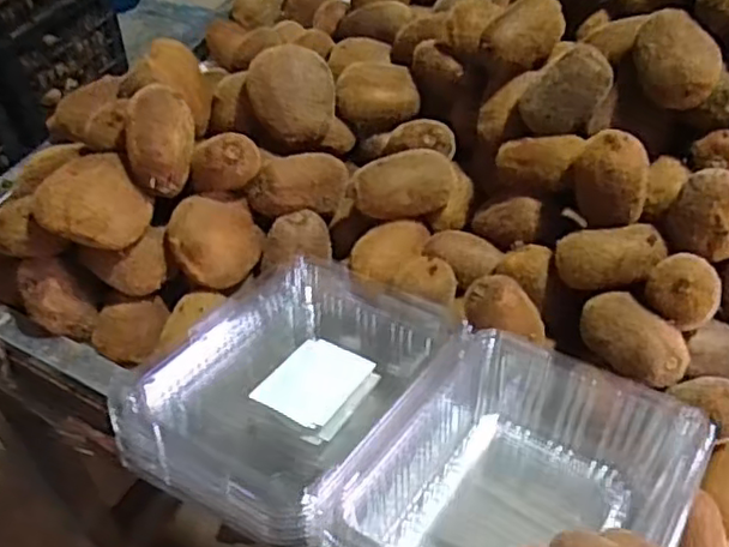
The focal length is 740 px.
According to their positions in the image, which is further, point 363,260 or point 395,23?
point 395,23

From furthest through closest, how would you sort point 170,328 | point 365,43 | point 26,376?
point 365,43, point 26,376, point 170,328

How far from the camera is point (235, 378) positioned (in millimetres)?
447

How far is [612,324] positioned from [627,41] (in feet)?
0.60

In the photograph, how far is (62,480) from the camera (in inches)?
32.76

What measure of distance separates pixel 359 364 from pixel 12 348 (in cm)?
24.5

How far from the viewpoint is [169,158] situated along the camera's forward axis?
464 millimetres

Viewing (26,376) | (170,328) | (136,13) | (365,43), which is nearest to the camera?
(170,328)

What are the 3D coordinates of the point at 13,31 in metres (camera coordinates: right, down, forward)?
(-0.658, -0.453, 1.361)

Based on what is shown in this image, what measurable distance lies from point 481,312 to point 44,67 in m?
1.33

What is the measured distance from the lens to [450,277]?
0.47m

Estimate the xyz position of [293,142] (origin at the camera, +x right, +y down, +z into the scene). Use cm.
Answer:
(-5.1, -9.4, 53.0)

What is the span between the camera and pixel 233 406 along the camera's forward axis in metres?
0.45

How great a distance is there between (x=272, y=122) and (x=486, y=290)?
0.20 meters

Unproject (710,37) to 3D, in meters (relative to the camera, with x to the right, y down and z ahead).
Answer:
(0.193, -0.131, 0.424)

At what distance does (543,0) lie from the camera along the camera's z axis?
48.6 centimetres

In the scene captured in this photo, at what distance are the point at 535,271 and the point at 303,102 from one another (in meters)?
0.20

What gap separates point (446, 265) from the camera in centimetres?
47.5

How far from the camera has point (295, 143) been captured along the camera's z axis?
530mm

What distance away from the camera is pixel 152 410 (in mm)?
394

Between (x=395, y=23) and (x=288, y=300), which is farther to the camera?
(x=395, y=23)

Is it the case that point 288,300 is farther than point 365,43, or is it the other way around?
point 365,43

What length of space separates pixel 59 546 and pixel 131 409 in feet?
2.85
